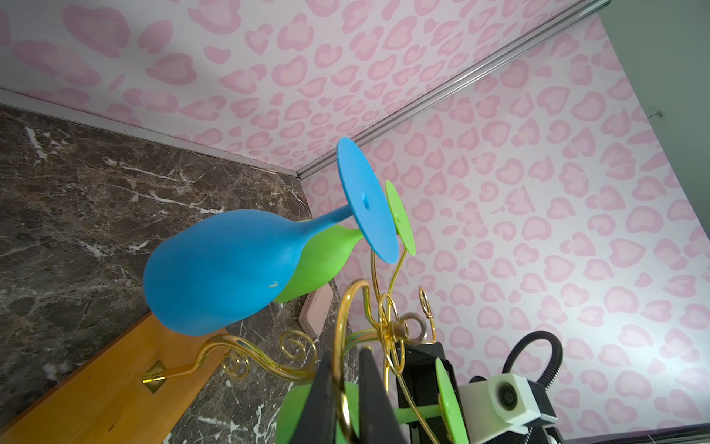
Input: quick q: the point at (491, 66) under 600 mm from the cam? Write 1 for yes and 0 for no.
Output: 0
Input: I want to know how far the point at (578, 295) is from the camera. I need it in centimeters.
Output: About 68.8 cm.
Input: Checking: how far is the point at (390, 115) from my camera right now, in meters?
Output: Depth: 0.806 m.
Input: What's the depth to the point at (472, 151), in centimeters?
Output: Somewhere near 76.0 cm.
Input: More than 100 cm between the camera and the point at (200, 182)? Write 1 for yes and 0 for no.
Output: 0
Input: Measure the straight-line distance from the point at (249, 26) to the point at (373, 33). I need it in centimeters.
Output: That's roughly 23.3 cm.
